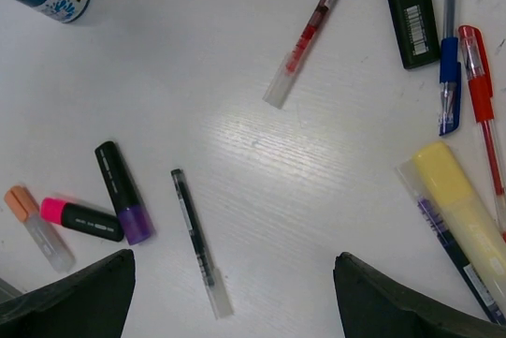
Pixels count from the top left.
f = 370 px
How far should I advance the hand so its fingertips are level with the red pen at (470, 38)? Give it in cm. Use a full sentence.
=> The approach depth from the fingertips to the red pen at (470, 38) is about 16.4 cm.
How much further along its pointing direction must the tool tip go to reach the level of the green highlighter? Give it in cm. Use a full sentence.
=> The fingertips would draw even with the green highlighter after a forward move of 18.8 cm.
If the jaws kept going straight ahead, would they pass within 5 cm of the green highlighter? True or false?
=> false
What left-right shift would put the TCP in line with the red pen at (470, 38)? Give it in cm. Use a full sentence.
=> The lateral move that lines the hand up with the red pen at (470, 38) is 15.4 cm right.
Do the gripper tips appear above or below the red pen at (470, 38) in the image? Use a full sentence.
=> The gripper tips appear below the red pen at (470, 38) in the image.
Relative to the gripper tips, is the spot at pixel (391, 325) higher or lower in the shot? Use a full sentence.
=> The spot at pixel (391, 325) is lower in the shot.
